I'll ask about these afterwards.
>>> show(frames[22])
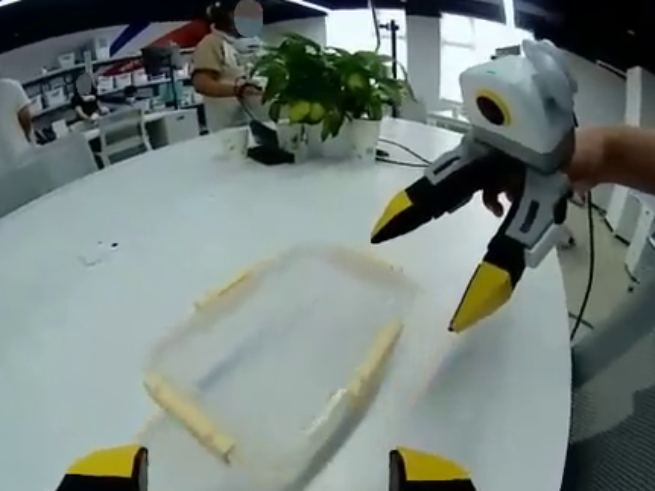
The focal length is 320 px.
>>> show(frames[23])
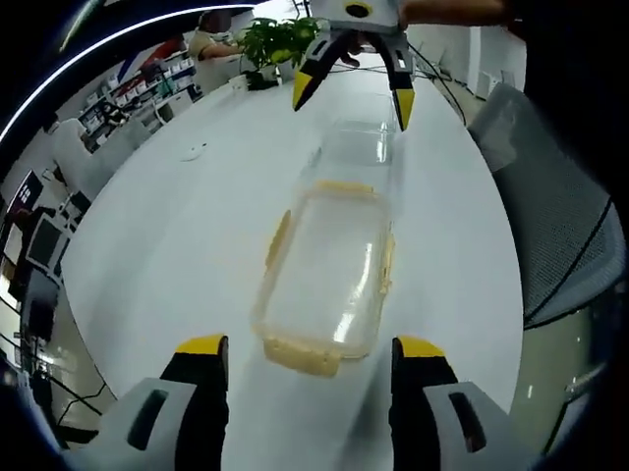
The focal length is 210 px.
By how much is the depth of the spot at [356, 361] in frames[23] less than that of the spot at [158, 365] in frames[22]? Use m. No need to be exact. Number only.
0.08

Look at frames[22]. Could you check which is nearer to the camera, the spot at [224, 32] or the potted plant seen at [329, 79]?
potted plant seen at [329, 79]

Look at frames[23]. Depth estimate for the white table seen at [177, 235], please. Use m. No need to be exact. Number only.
0.25

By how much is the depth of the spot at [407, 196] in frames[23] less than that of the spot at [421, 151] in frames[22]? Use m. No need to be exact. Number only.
0.77

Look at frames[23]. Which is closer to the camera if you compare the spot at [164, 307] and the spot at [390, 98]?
spot at [164, 307]

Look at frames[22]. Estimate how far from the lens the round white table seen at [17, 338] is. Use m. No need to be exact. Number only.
0.22

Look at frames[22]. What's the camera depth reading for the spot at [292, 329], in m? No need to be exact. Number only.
0.28

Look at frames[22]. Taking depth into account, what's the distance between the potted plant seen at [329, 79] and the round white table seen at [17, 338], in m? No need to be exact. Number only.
0.74

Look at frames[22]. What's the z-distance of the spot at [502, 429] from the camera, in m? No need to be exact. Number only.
0.20

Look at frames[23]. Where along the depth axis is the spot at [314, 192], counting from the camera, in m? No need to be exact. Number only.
0.25

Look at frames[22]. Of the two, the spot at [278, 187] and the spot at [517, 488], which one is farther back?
spot at [278, 187]

